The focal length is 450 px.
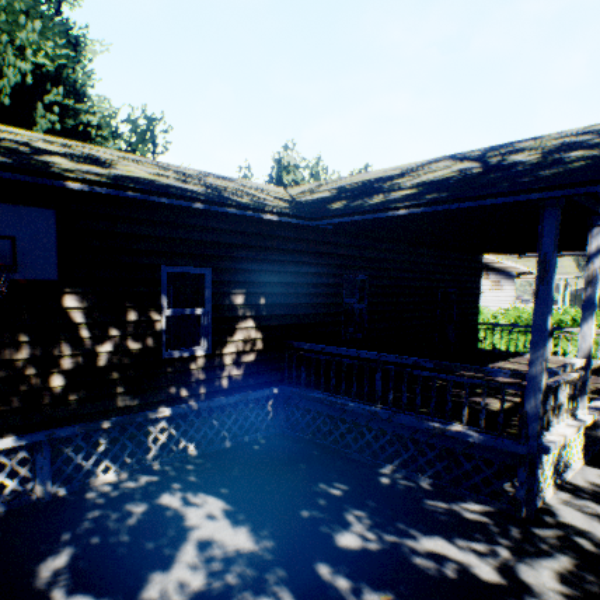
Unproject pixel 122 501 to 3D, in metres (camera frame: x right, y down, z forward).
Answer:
(-2.67, 3.02, 6.29)

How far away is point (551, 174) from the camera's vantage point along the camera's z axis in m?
6.40

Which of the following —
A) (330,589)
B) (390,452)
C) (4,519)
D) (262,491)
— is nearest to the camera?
(330,589)

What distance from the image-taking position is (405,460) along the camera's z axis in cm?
848

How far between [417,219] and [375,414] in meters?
3.61

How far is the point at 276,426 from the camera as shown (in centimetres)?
981

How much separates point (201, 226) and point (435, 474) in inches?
238

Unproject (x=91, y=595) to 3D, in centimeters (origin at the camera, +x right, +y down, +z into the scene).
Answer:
(-218, 308, 426)

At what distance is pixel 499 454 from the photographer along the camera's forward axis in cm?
674

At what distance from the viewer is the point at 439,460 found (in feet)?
28.1

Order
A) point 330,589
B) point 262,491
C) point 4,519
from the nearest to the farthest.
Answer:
point 330,589
point 4,519
point 262,491

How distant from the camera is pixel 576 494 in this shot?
24.2 ft

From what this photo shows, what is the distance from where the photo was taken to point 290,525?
5.90 m

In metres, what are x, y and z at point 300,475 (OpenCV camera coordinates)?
(-0.01, 3.05, 7.53)

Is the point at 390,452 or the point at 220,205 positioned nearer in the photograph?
the point at 220,205

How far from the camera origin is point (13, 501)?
5920 millimetres

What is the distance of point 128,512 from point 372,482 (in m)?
3.91

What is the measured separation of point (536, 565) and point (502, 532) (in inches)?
29.0

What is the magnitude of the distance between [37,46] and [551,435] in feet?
91.3

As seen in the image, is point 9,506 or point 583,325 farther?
point 583,325

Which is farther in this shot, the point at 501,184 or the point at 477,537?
the point at 501,184

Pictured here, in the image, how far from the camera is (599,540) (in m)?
5.98

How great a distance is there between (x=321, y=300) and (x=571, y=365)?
5038 millimetres
